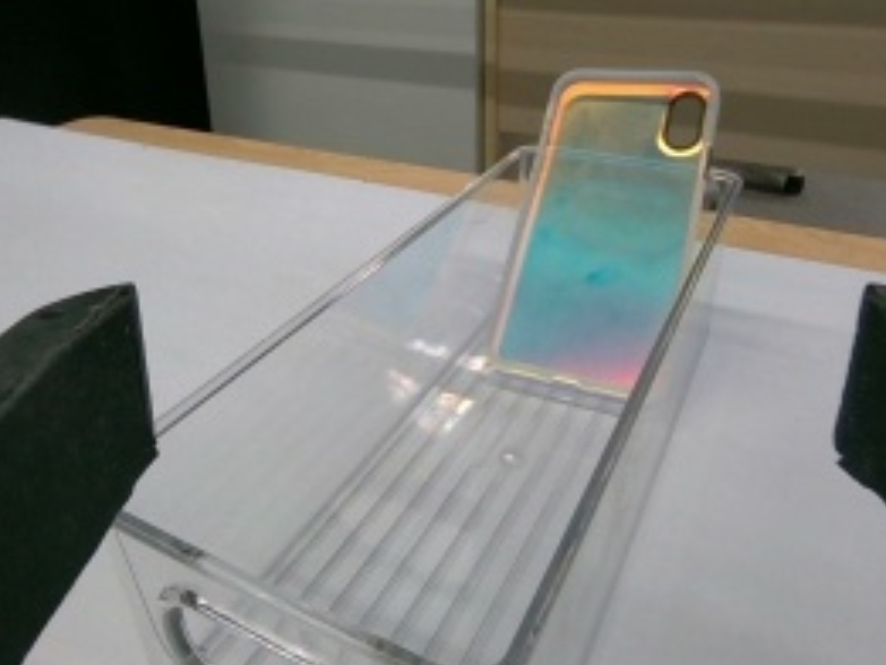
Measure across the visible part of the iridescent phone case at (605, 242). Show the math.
Physical size ≈ 14.4 cm
Edges: (573, 380), (645, 73)
Size in the image = √((645 - 573)² + (380 - 73)²) = 315 px
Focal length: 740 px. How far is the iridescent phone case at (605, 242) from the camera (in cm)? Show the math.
Depth = focal length × physical size / size in the image = 740 × 14.4 / 315 = 33.8 cm
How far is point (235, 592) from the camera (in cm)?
13.0
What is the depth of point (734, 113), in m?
1.371
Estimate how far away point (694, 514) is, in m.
0.239
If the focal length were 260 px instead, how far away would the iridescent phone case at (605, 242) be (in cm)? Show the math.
Depth = focal length × physical size / size in the image = 260 × 14.4 / 315 = 11.9 cm
